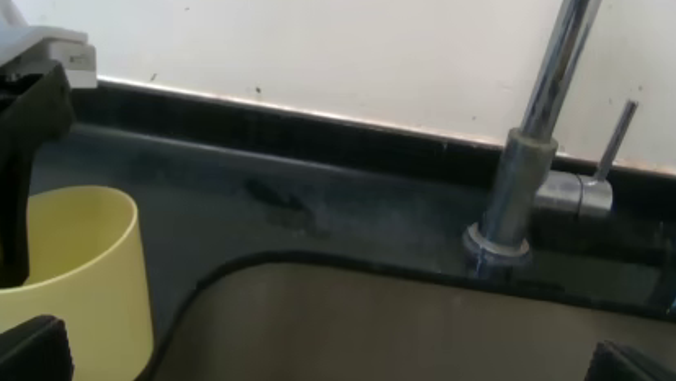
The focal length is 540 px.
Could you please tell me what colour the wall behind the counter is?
The wall behind the counter is off-white.
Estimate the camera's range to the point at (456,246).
17 inches
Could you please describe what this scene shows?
The photo shows a sink set into a dark countertop, with a metal faucet on the right standing in front of a pale wall. On the left is a yellow, open-topped container, with a black and white object partly in view above it. Dark gripper tips appear at the bottom corners.
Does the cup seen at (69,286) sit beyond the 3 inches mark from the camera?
yep
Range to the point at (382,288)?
15 inches
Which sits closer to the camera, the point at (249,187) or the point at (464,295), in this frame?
the point at (464,295)
